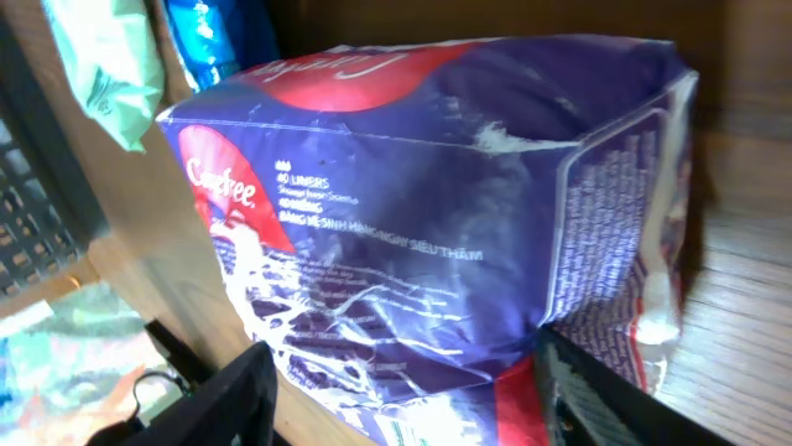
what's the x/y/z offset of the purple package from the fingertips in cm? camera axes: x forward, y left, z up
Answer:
(-2.9, -0.8, 4.1)
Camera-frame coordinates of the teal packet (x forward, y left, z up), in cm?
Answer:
(19.0, 13.9, 9.2)
